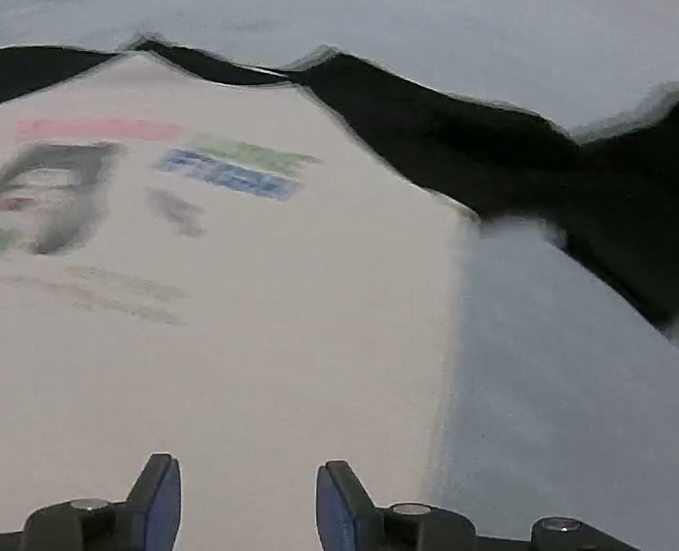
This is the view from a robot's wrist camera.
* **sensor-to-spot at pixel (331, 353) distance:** 0.288 metres
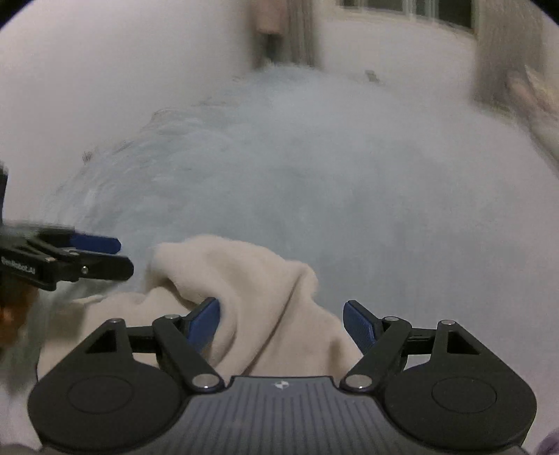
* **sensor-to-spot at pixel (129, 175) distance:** 0.383 metres
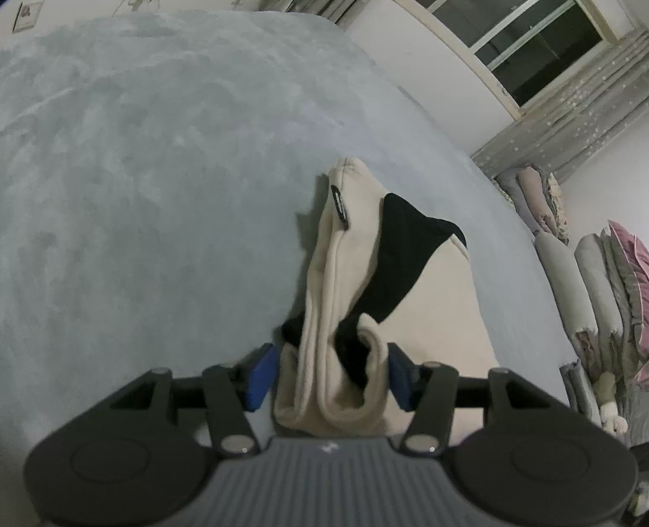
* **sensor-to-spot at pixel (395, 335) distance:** 0.172 metres
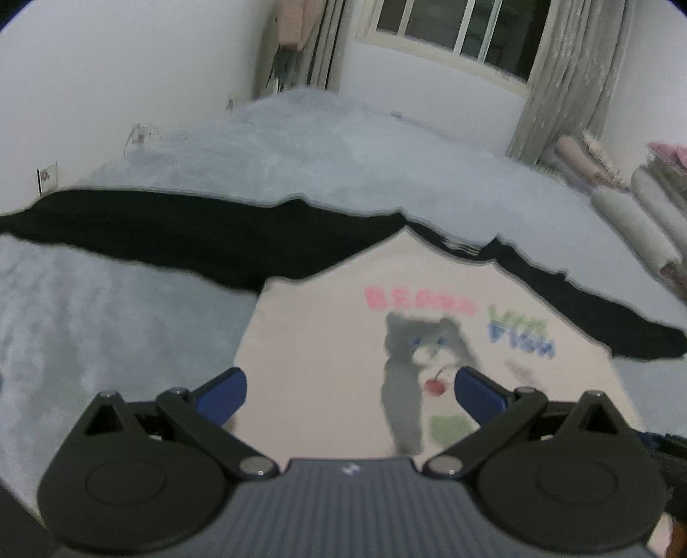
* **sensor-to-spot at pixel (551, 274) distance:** 0.379 metres
